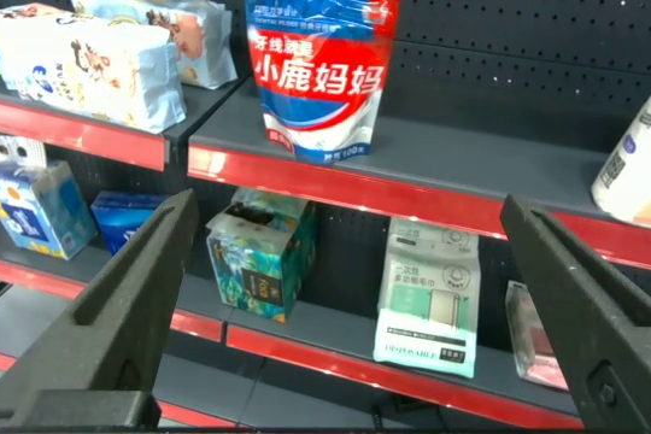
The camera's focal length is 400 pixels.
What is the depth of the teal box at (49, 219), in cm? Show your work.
Physical size ≈ 19.6 cm
Endpoints: (15, 163), (72, 255)
Apparent size = √((72 − 15)² + (255 − 163)²) = 108 px
Depth = focal length × physical size ÷ apparent size = 400 × 19.6 ÷ 108 = 72.6 cm
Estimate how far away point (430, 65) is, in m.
0.61
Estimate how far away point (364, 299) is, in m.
0.78
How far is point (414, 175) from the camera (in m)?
0.43
